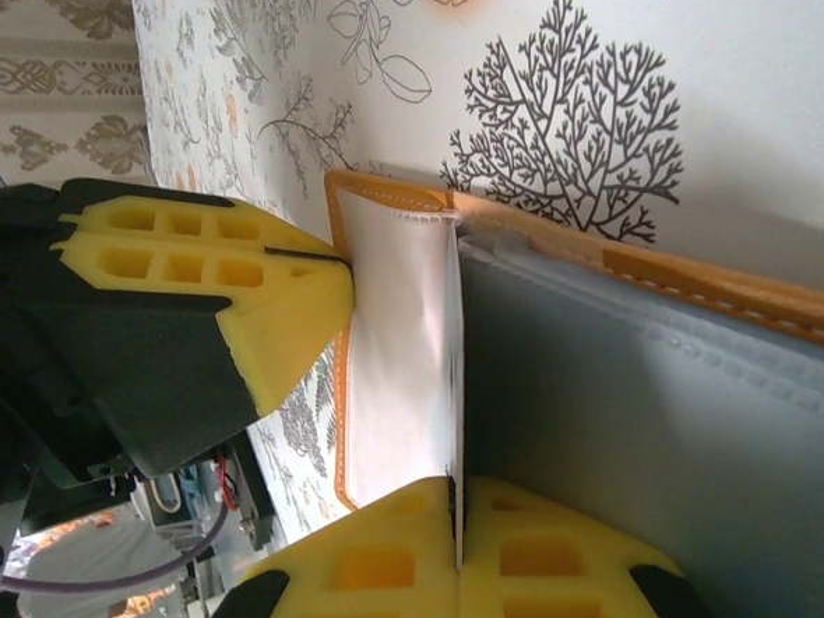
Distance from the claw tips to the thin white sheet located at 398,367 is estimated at 4.9 centimetres.
